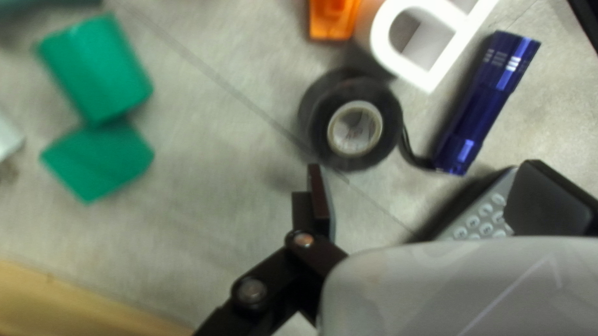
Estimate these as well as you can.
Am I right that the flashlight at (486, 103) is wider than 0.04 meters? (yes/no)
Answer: No
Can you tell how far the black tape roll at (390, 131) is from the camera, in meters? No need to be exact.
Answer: Roughly 0.20 meters
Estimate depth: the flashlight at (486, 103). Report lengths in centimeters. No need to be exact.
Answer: Roughly 20 centimeters
